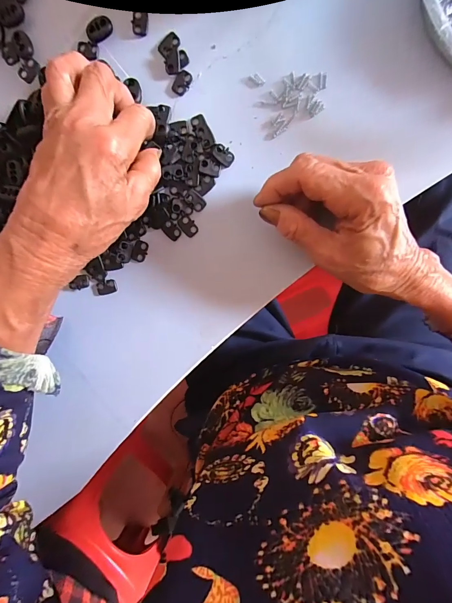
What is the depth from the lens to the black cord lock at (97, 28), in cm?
26.0
